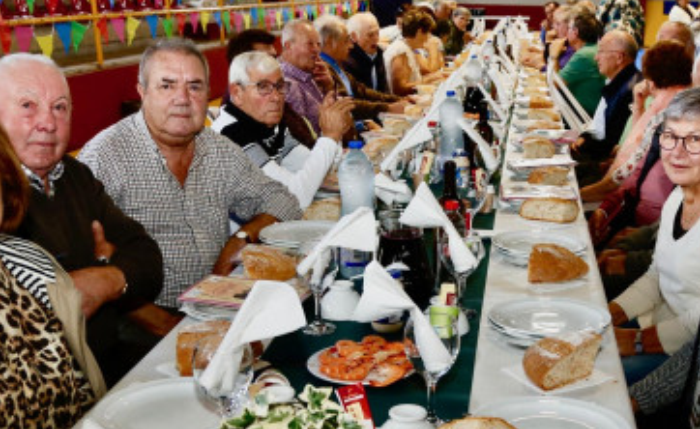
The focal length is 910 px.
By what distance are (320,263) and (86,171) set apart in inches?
35.5

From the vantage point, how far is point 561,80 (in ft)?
21.4

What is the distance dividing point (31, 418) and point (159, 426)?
32 cm

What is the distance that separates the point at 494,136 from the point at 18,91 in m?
2.67

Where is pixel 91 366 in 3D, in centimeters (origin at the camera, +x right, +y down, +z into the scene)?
(-50, 30, 183)

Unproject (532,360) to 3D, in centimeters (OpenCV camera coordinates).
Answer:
(33, 26, 159)

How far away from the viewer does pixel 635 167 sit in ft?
13.0

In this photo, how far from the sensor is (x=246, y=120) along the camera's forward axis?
12.2 ft

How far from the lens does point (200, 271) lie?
2839 millimetres

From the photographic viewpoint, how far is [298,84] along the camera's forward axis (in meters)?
5.00

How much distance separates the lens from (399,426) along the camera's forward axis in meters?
1.31

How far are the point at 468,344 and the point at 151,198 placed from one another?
1.31 meters

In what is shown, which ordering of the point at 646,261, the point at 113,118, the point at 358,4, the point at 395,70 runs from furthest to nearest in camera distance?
1. the point at 358,4
2. the point at 113,118
3. the point at 395,70
4. the point at 646,261

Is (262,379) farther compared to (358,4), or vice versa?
(358,4)

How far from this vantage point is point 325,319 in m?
1.97

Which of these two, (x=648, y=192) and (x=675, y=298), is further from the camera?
(x=648, y=192)

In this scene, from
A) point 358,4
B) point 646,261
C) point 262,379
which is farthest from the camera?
point 358,4

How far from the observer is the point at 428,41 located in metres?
8.31

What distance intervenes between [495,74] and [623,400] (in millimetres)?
5865

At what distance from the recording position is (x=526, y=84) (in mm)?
7699

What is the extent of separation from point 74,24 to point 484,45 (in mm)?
3629

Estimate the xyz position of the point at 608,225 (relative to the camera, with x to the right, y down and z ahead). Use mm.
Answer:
(1104, 43, 3819)

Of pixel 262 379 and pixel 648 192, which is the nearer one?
pixel 262 379
